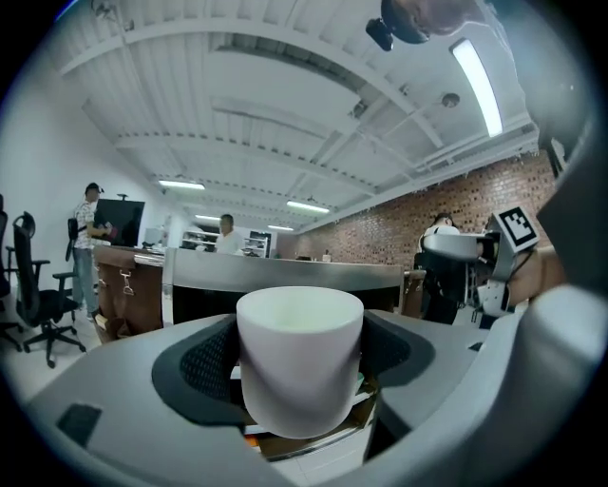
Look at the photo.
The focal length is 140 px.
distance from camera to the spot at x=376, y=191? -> Somewhere near 131.7 in.
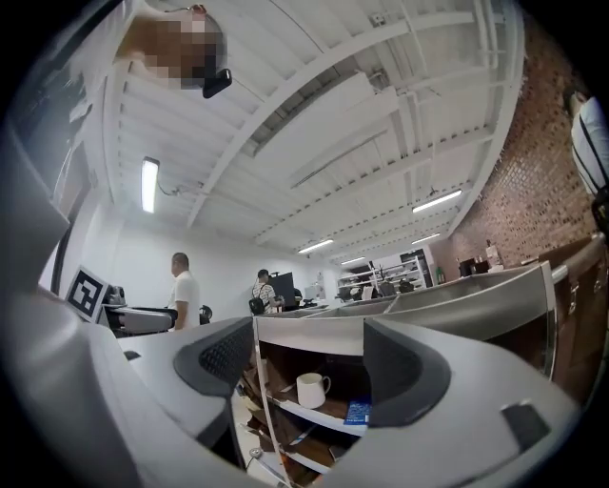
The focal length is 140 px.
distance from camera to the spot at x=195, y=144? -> Somewhere near 53.4 in.
